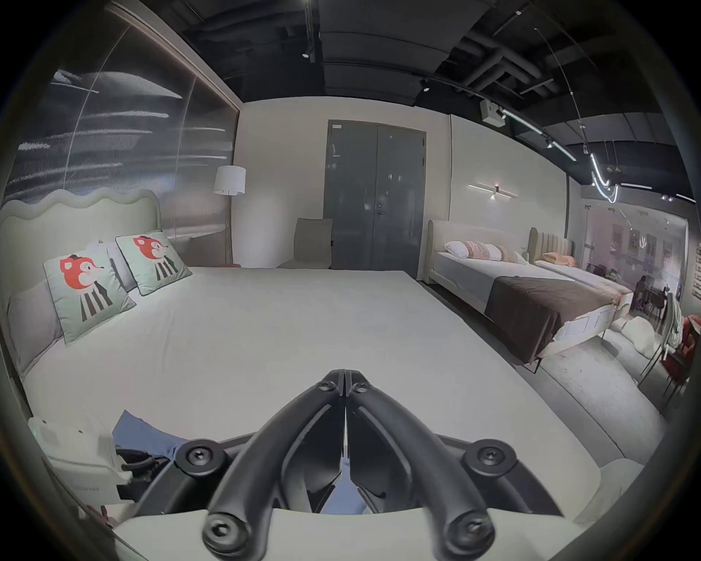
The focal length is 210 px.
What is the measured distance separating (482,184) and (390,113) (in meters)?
1.861

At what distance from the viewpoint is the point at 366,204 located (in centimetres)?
276.8

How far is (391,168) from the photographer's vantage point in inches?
104.08

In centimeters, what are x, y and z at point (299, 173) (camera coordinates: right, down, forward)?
(-70.1, -148.5, 255.6)

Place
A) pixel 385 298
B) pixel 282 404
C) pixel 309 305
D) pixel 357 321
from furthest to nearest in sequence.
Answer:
1. pixel 385 298
2. pixel 309 305
3. pixel 357 321
4. pixel 282 404

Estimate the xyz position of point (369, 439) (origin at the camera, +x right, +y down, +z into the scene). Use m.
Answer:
(0.008, 0.064, 0.068)

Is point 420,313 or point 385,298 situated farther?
point 385,298

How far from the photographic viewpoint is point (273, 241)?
9.027 ft

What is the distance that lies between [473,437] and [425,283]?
9.626 feet

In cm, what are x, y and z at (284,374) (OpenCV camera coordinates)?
(-14.5, 20.6, 41.7)

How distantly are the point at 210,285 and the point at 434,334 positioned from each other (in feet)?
3.524

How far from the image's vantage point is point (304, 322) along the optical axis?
2.160 feet

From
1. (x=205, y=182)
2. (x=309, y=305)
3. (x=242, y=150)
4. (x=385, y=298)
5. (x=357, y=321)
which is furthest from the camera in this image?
(x=242, y=150)

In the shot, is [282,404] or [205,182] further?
[205,182]

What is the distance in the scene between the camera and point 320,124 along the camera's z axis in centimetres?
237.1

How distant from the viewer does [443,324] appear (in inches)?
27.01

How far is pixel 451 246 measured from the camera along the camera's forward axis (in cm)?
257.2

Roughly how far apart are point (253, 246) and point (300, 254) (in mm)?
1178

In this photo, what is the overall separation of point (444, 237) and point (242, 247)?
9.497ft

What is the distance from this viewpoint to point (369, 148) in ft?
8.310

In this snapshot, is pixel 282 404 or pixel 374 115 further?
pixel 374 115

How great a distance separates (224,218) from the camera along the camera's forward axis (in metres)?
2.449

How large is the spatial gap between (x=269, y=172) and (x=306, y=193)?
61.7 centimetres
